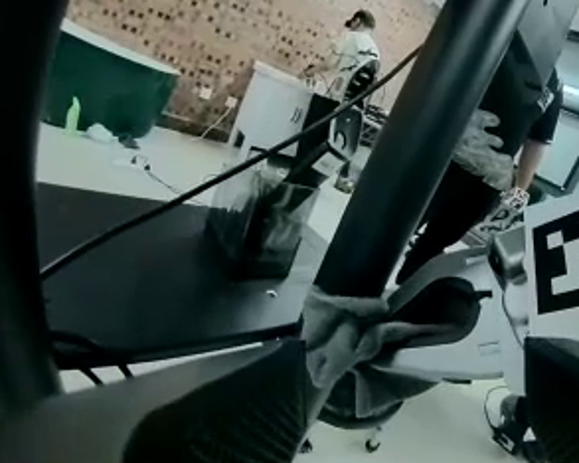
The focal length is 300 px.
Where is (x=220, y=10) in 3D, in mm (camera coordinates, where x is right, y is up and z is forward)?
(-732, 1824, 2333)

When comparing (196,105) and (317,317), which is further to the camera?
(196,105)

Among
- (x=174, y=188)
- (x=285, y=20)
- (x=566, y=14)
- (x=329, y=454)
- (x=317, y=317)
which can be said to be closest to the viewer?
(x=317, y=317)

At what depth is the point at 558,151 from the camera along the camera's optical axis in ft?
6.61

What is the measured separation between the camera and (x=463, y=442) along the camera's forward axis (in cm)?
79.3

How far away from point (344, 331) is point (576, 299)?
139 mm

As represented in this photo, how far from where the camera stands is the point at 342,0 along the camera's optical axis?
253.4 cm

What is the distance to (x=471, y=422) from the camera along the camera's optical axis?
2.849 feet

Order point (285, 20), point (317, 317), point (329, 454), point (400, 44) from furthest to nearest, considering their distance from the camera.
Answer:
point (400, 44) > point (285, 20) > point (329, 454) > point (317, 317)

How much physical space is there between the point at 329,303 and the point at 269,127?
2.70 metres

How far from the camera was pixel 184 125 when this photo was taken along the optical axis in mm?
2806

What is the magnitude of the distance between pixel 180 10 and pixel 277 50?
36.82 inches

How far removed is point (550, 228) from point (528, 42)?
35.8 centimetres

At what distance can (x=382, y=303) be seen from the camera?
0.20 meters

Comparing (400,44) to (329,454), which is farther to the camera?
(400,44)

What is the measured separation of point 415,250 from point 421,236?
0.09 meters

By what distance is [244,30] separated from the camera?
2.49 meters

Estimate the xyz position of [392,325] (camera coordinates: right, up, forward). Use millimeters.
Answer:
(66, -65, 193)

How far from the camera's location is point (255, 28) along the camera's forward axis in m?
2.51

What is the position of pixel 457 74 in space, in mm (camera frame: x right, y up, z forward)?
(92, 94, 141)

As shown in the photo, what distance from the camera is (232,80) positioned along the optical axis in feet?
8.95

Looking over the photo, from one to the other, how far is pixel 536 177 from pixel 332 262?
315.6cm

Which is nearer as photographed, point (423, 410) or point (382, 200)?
point (382, 200)
